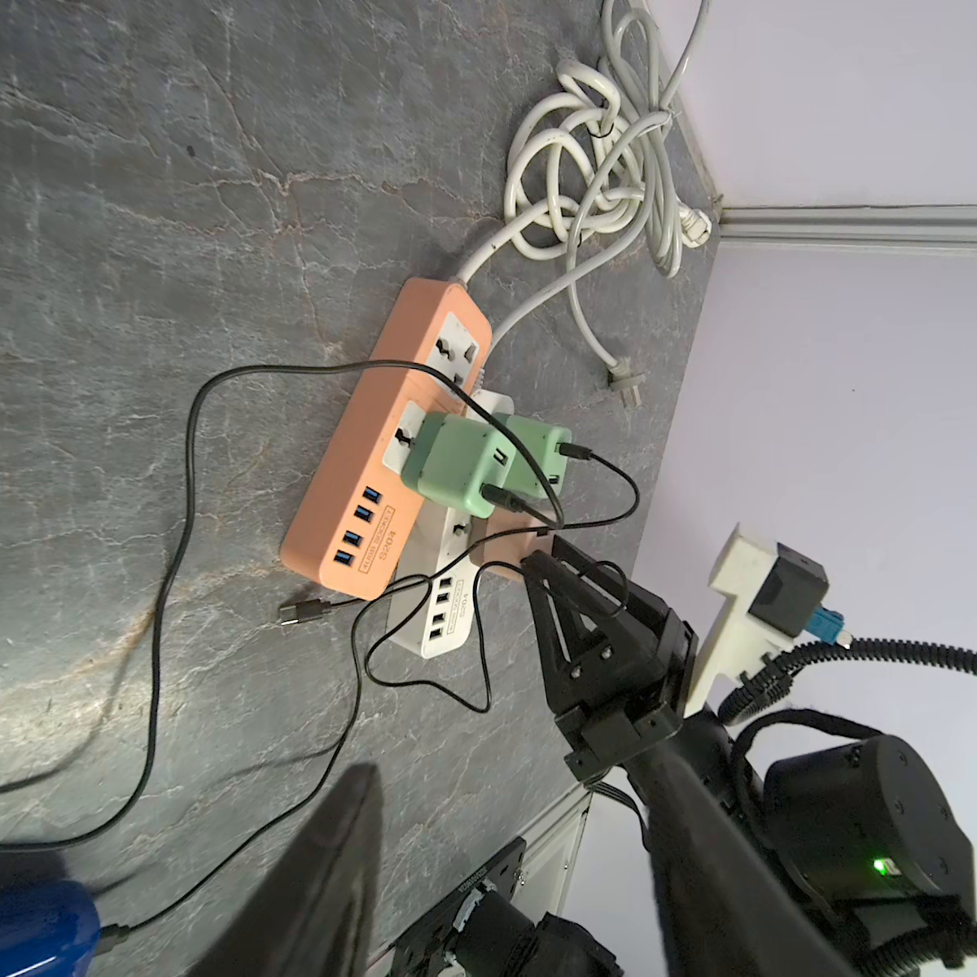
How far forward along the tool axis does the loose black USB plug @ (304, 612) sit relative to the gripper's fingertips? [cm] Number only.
17.0
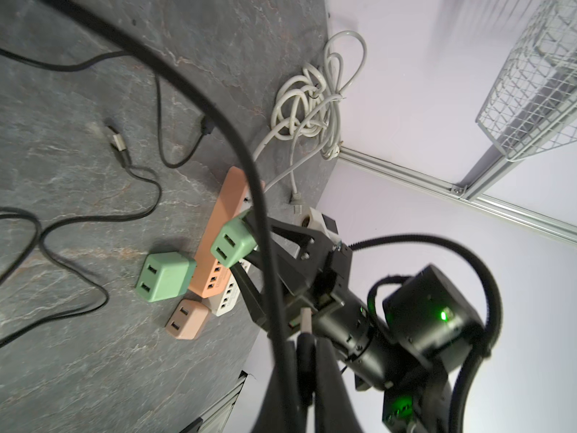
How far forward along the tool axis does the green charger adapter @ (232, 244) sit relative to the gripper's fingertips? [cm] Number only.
10.8
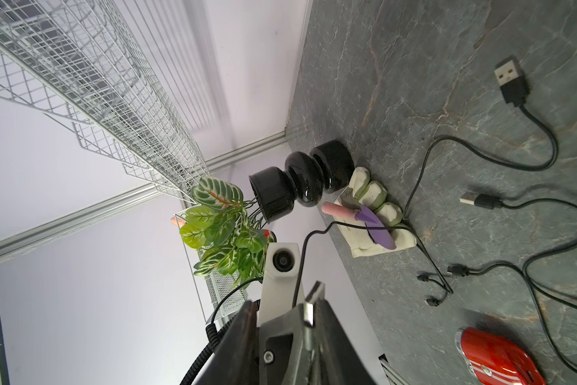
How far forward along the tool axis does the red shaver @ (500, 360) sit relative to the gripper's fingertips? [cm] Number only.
7.1
